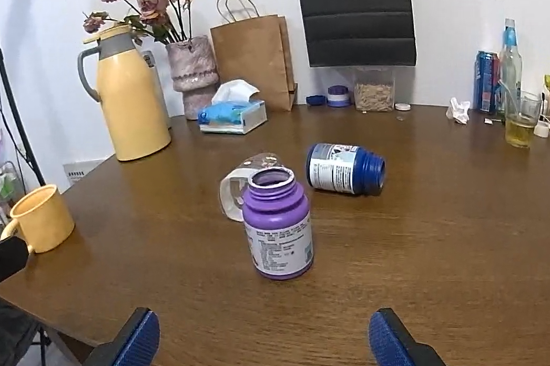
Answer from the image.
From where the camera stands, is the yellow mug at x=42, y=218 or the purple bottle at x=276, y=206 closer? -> the purple bottle
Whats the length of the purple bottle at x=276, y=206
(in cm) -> 10.7 centimeters
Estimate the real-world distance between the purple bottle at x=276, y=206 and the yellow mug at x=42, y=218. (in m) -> 0.374 meters
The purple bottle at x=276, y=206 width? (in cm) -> 5.8 centimeters
